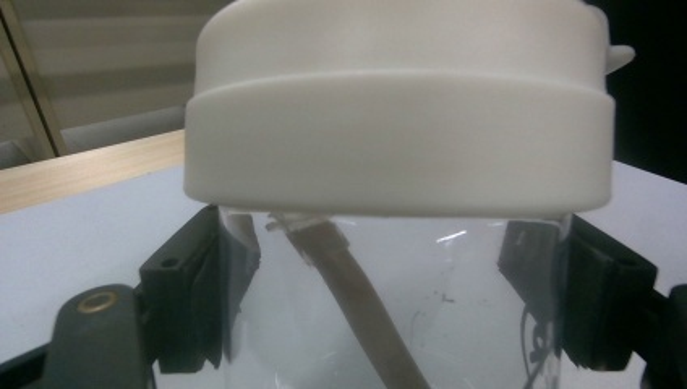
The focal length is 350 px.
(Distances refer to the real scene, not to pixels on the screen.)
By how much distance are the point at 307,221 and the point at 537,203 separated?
0.122 feet

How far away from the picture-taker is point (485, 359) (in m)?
0.063

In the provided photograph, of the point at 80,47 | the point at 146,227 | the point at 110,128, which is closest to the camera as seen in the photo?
the point at 146,227

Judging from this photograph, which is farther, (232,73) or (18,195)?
(18,195)

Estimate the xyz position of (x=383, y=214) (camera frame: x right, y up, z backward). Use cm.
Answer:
(0.6, -0.3, -5.4)

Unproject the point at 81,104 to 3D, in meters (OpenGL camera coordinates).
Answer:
(-0.862, 0.296, -1.153)

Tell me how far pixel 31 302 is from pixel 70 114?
4.153ft

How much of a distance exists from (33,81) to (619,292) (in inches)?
55.75

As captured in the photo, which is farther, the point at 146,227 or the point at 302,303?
the point at 146,227

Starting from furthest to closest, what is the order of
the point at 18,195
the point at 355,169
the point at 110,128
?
the point at 110,128 → the point at 18,195 → the point at 355,169

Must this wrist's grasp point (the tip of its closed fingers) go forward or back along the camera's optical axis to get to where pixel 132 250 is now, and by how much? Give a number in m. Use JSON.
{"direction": "forward", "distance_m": 0.090}

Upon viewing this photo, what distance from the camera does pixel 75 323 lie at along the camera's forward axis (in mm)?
56

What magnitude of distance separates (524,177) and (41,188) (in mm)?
342

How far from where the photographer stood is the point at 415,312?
6.1cm

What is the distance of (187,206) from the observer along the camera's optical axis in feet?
0.788

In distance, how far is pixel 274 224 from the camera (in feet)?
0.209

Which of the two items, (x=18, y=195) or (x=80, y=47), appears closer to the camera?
(x=18, y=195)

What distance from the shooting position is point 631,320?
0.206 feet

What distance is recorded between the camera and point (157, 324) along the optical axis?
0.067 meters

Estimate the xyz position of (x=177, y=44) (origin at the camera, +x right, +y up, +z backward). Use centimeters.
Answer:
(-60.4, 54.8, -127.9)

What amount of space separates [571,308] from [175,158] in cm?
33.8

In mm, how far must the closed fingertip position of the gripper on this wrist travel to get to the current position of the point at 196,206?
170

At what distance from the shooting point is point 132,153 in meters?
0.329

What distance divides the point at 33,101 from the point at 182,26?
20.71 inches

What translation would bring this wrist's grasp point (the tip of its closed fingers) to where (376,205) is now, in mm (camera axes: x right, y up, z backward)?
(-5, 5, 59)

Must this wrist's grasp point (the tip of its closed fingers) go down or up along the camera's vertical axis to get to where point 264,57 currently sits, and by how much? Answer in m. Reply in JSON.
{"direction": "up", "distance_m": 0.030}

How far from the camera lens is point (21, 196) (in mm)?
261
